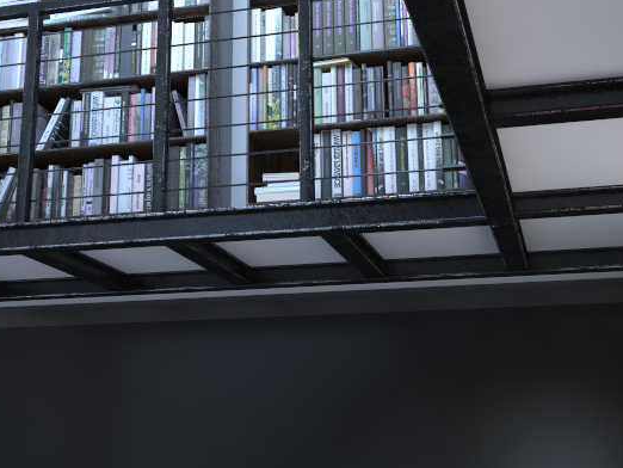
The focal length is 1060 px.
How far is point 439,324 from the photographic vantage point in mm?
4206

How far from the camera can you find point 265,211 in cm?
337

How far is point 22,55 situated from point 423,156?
1815 millimetres

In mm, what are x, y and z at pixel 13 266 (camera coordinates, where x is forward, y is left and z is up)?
(4199, 1193, -132)

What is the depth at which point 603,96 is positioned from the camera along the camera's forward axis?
229cm

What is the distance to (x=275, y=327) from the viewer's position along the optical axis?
4.36 metres

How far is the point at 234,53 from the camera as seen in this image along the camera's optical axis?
455cm

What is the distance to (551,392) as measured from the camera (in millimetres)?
4052

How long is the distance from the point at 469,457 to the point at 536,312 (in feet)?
1.99

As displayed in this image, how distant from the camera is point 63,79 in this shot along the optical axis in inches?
174

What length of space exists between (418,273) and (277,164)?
75 cm

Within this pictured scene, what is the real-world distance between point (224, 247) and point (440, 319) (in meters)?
0.93

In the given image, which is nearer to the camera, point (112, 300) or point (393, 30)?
point (393, 30)

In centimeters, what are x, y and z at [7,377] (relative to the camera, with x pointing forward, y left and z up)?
(460, 133, -63)

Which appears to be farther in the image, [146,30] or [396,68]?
[146,30]

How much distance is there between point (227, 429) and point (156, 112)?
4.73 ft

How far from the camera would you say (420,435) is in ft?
13.6

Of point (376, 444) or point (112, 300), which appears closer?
point (376, 444)

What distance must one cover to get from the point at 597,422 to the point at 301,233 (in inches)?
56.8

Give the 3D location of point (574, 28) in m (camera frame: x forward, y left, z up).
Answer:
(2.01, -0.50, 0.39)

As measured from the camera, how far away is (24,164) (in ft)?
11.9
